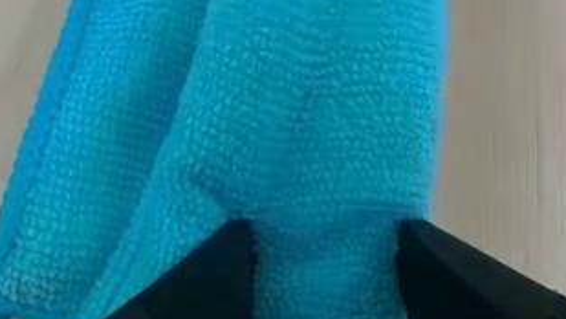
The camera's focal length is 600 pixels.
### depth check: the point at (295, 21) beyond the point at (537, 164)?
No.

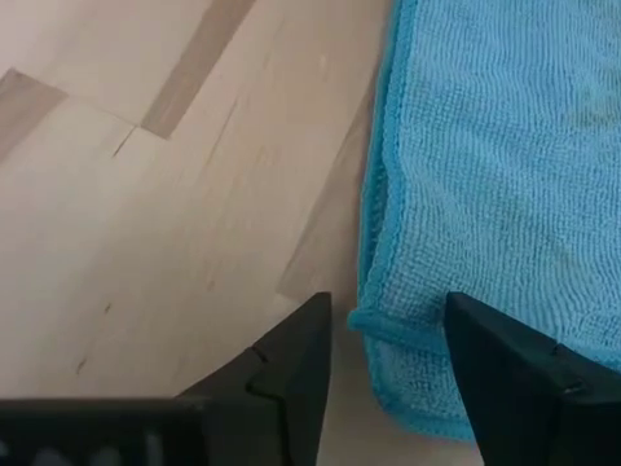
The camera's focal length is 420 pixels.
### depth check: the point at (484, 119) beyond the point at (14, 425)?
Yes.

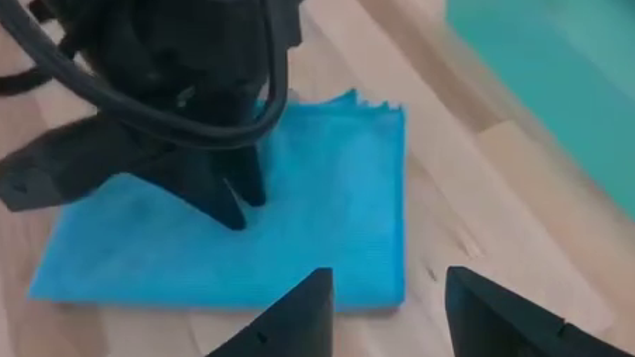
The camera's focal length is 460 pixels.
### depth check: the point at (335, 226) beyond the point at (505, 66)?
No.

